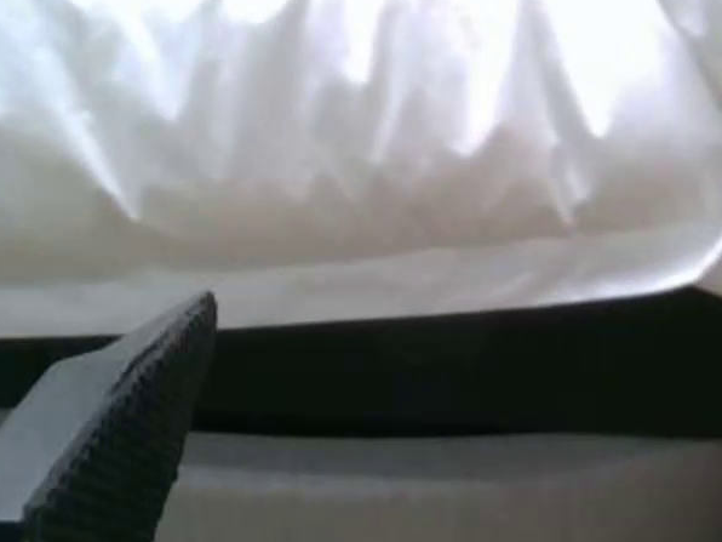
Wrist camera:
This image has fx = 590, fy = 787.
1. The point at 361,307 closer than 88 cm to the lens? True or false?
True
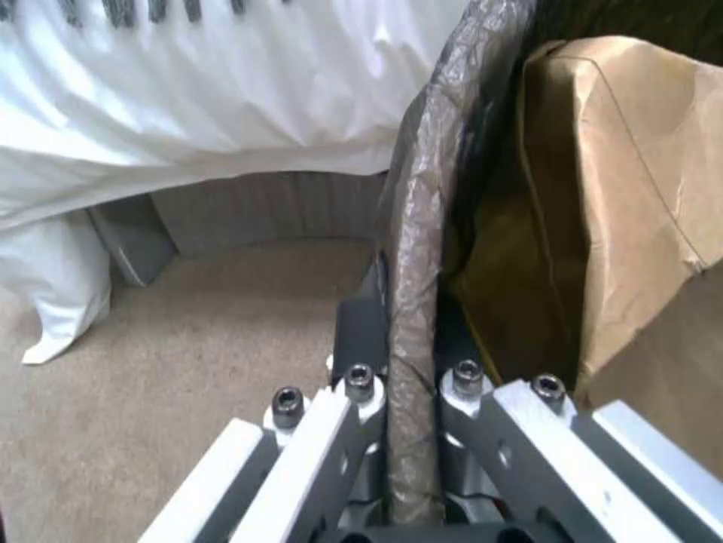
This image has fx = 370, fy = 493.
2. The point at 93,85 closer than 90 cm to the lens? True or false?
True
